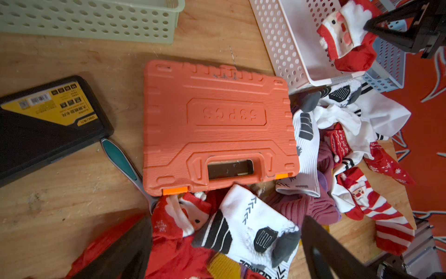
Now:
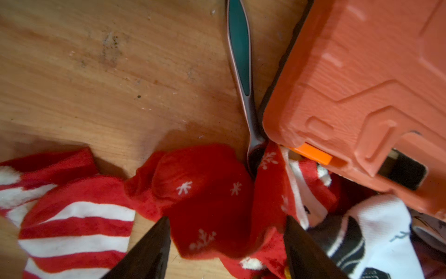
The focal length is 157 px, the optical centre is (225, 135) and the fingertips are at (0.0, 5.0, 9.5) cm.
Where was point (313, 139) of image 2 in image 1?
[164, 186]
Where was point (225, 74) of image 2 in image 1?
[119, 175]
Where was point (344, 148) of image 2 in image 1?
[183, 181]
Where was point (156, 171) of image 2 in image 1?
[84, 257]
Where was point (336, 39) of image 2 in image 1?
[150, 144]
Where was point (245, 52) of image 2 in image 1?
[123, 160]
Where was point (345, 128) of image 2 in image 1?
[179, 172]
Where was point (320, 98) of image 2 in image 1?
[157, 168]
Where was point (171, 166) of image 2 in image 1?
[94, 248]
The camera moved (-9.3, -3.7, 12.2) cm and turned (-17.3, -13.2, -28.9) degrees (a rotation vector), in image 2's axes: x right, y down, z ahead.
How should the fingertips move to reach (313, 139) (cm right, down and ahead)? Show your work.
Match in image 1: (164, 186)
Lens distortion: small
Without the rotation = (164, 186) rotated by (17.3, 13.2, 28.9) degrees = (199, 113)
Disparity in x = 199 − 313 = -114 px
Pixels from centre = 199 − 225 = -26 px
Depth = (focal length × move right − pixels from centre × move ahead) ÷ disparity = (157 × (-9.3) − (-26) × 12.2) ÷ (-114) = (-1460.1 − (-317.2)) ÷ (-114) = -1142.9 ÷ (-114) = 10.0 cm
Right of the camera = (x − centre x) × depth ÷ focal length = (313 − 225) × 10.0 ÷ 157 = 5.6 cm
Down from the camera = (y − centre y) × depth ÷ focal length = (139 − 135) × 10.0 ÷ 157 = 0.3 cm
Offset = (right, down, depth) − fingertips = (5.6, 0.3, 10.0) − (0.0, 5.0, 9.5) = (5.6, -4.7, 0.5) cm
Between the fingers? no
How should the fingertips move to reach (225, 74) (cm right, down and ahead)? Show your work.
Match in image 1: (119, 175)
Lens distortion: small
Without the rotation = (119, 175) rotated by (17.3, 13.2, 28.9) degrees = (169, 85)
Disparity in x = 169 − 225 = -56 px
Pixels from centre = 169 − 225 = -56 px
Depth = (focal length × move right − pixels from centre × move ahead) ÷ disparity = (157 × (-9.3) − (-56) × 12.2) ÷ (-56) = (-1460.1 − (-683.2)) ÷ (-56) = -776.9 ÷ (-56) = 13.9 cm
Right of the camera ≈ 0.0 cm
Down from the camera ≈ -5.0 cm
Offset = (right, down, depth) − fingertips = (0.0, -5.0, 13.9) − (0.0, 5.0, 9.5) = (0.0, -10.0, 4.4) cm
Between the fingers? no
